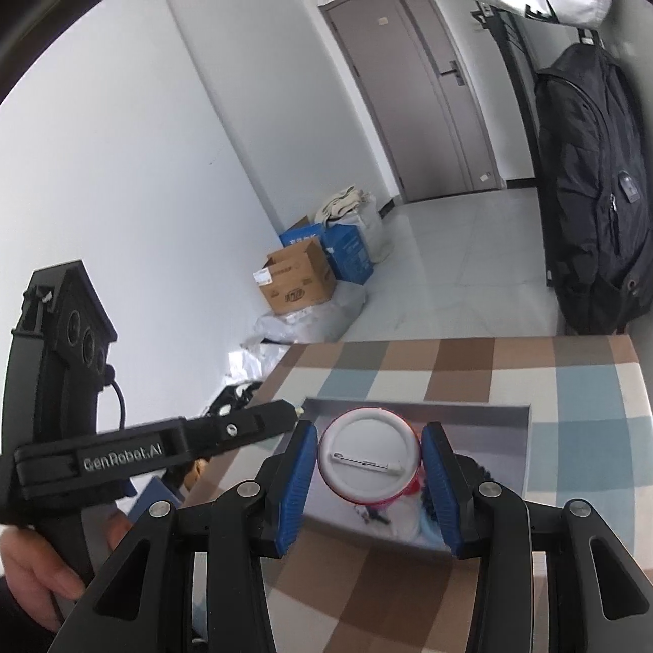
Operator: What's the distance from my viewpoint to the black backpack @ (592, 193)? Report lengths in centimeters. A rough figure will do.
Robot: About 27 centimeters.
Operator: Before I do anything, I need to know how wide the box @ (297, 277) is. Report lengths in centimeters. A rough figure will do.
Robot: About 29 centimeters.
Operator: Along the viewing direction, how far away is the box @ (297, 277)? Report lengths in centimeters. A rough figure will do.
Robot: About 114 centimeters.
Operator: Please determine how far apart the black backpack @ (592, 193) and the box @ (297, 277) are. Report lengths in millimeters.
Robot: About 1037 millimeters.
